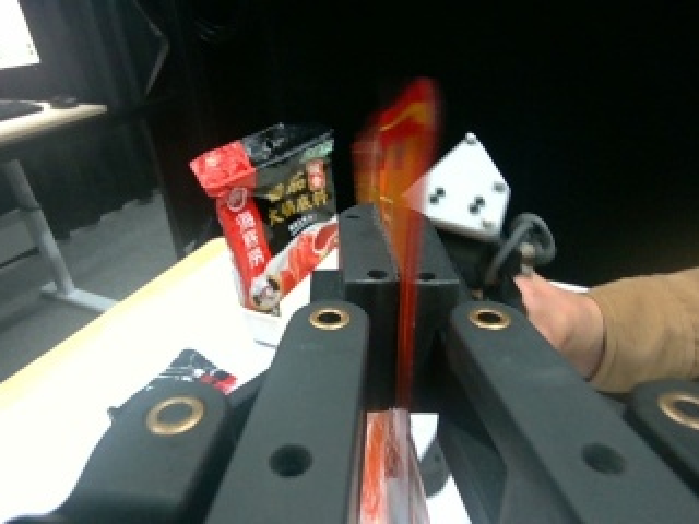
Need the closer of the point at column 529, row 84 and the point at column 33, row 435 to the camera.
the point at column 33, row 435
Let me check the distance from the point at column 33, row 435 to the point at column 376, row 322.
475 millimeters
Need the camera-distance difference: the point at column 123, row 208 minus the point at column 99, row 271.
600 millimeters
For this photo, is the point at column 376, row 322 or the point at column 315, row 378 closer to the camera?
the point at column 315, row 378
Give the depth of the point at column 110, row 136 relative to the camera.
2467 millimeters
how far the point at column 99, row 271 from the point at column 110, row 136
817 millimeters
The point at column 529, row 84 and the point at column 315, row 378: distance?
798 millimeters
